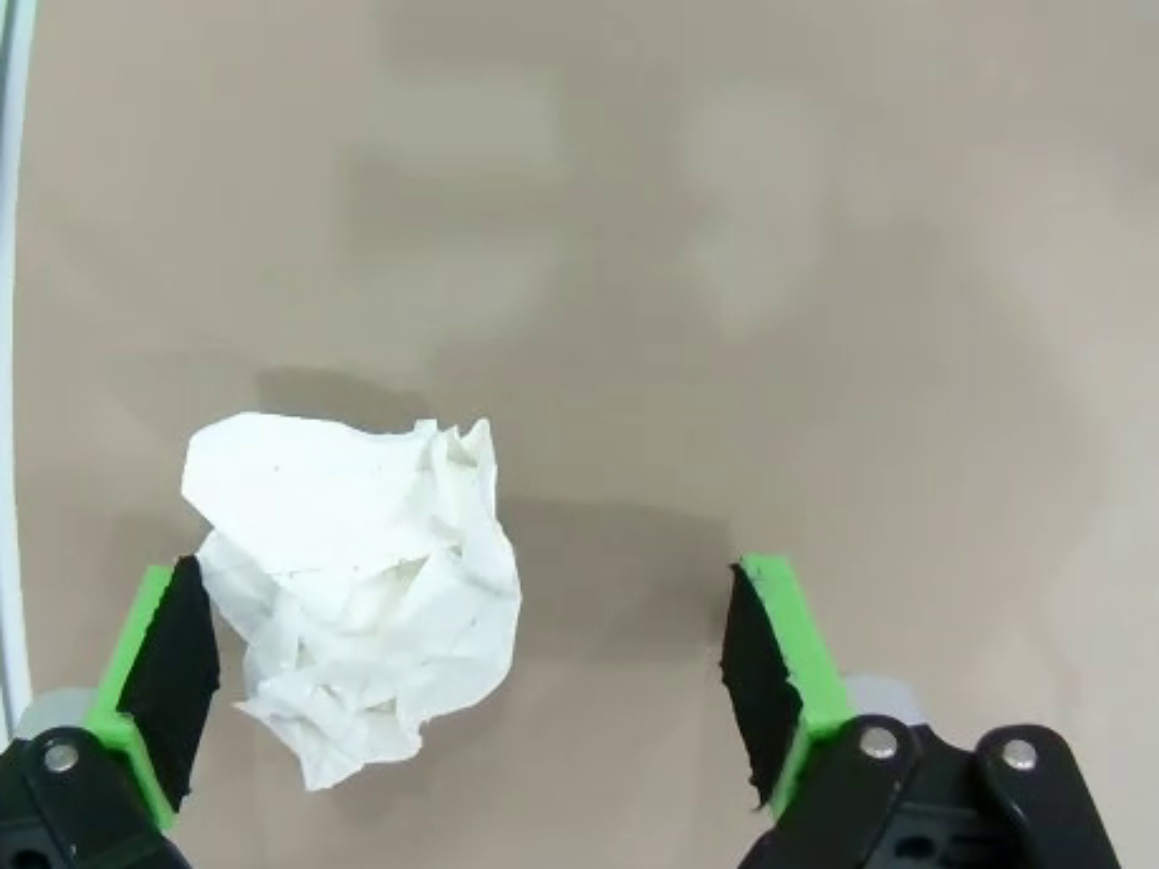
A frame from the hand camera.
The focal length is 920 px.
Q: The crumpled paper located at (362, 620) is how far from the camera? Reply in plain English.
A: The camera sees the crumpled paper located at (362, 620) at a depth of 12.5 centimeters.
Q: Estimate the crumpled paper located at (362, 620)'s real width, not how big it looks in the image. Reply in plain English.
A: The real width of the crumpled paper located at (362, 620) is roughly 4.4 centimeters.
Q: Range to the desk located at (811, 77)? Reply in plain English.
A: The range from the camera to the desk located at (811, 77) is 13.4 centimeters.
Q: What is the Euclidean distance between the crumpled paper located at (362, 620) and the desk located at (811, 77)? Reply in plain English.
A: The crumpled paper located at (362, 620) and the desk located at (811, 77) sit about 10.6 centimeters from each other.
